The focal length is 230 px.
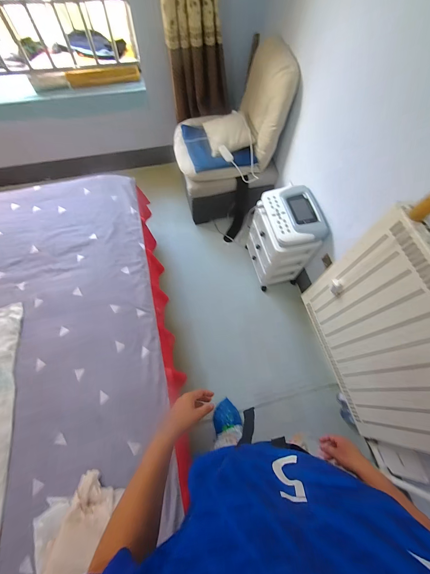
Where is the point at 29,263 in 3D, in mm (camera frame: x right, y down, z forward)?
(-841, -108, 1055)

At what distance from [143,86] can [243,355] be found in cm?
199.4

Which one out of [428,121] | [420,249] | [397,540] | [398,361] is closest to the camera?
[397,540]

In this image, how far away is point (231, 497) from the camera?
0.265 m

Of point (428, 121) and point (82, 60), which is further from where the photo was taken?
point (82, 60)

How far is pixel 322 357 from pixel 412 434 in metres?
0.536

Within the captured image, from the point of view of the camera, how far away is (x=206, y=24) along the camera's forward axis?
1.203 m

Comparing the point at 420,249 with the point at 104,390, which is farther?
the point at 104,390

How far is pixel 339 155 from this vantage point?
1073 mm

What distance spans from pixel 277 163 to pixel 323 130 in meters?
0.392

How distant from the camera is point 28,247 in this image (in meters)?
1.082

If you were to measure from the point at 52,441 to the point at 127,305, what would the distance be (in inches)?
20.14

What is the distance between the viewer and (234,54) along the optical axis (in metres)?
1.517

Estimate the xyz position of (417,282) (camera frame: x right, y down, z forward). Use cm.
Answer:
(59.6, -1.3, 68.3)

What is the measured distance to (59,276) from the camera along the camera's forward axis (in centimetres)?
102.6

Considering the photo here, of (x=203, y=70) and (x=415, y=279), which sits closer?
(x=415, y=279)

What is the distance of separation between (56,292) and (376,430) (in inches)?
59.05

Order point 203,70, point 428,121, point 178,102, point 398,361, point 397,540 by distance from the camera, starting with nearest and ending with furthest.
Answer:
point 397,540 → point 428,121 → point 398,361 → point 203,70 → point 178,102

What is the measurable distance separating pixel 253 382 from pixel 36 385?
3.513 ft

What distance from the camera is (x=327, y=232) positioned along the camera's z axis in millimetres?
1135

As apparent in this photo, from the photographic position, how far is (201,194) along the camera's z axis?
4.926 feet

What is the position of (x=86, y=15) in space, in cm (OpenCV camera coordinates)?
(-85.8, -181.7, 155.7)

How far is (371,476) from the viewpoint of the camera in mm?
476
